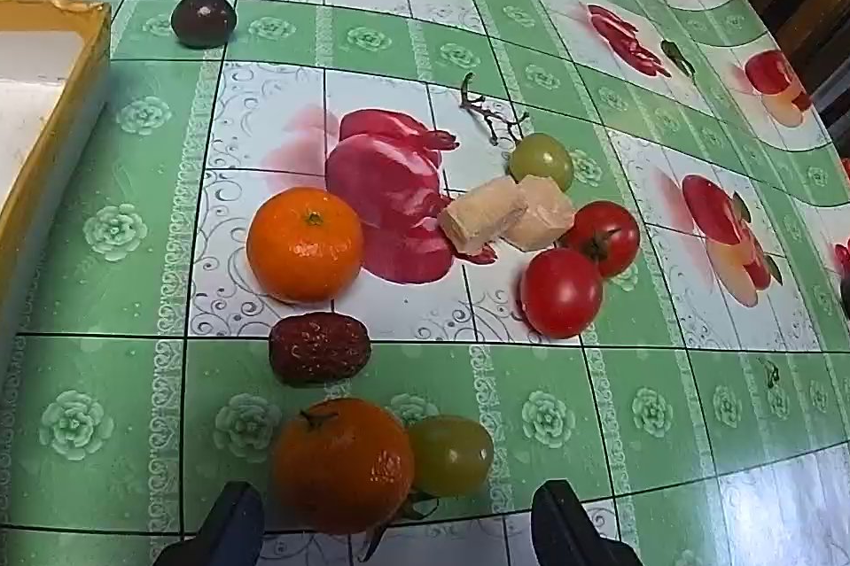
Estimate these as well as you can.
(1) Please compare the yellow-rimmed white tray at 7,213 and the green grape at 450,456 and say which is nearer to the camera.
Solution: yellow-rimmed white tray
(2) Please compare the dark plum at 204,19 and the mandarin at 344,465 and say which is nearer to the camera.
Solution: mandarin
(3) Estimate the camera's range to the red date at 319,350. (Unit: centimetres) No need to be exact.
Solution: 15
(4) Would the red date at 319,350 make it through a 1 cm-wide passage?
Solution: No.
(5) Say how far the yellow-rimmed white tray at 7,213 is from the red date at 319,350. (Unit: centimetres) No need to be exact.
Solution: 9
